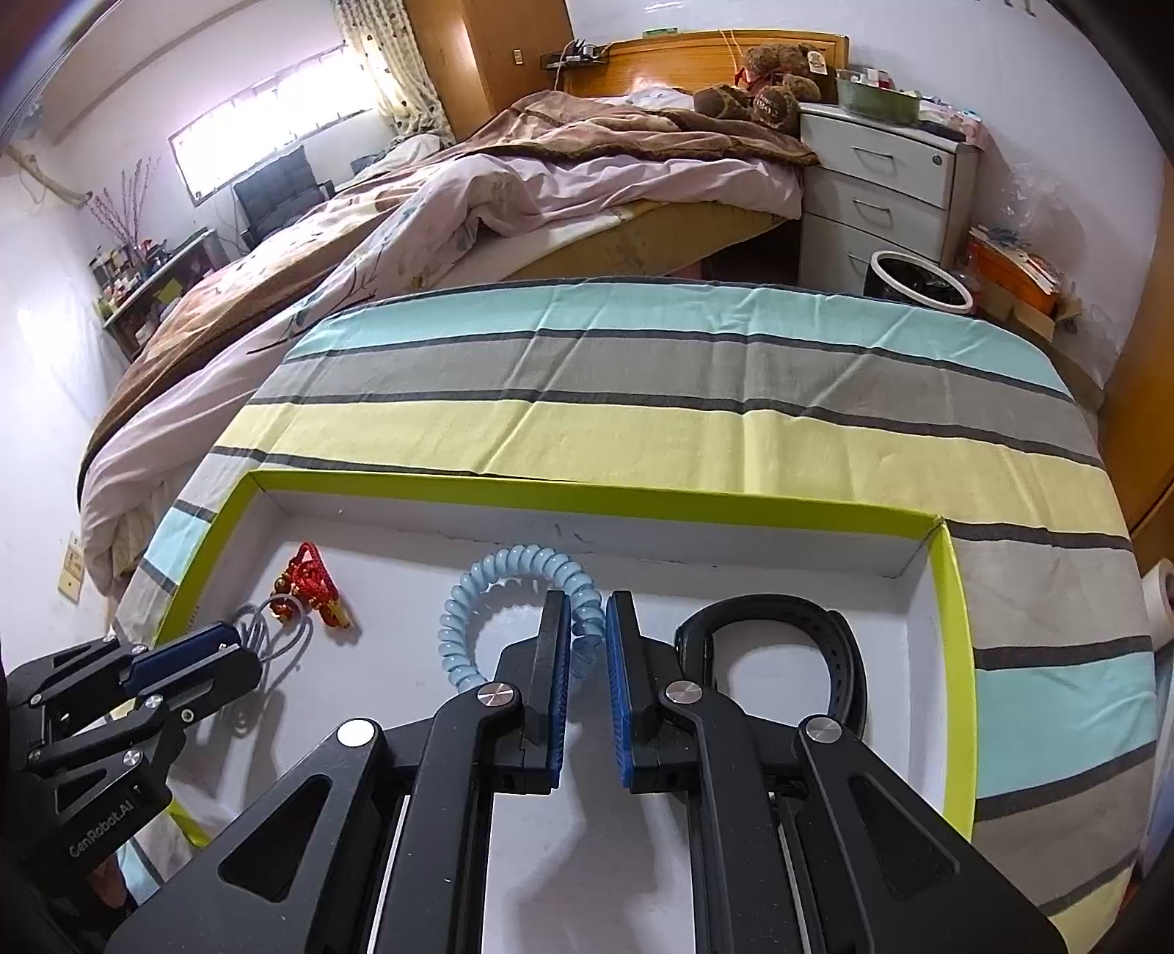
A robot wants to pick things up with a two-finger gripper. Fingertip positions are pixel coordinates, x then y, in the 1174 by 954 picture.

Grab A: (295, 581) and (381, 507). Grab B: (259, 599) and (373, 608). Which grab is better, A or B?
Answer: B

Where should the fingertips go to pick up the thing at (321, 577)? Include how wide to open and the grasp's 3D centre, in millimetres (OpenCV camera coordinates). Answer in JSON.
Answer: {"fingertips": [[302, 644], [335, 539]], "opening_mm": 48, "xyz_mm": [-106, 38, 155]}

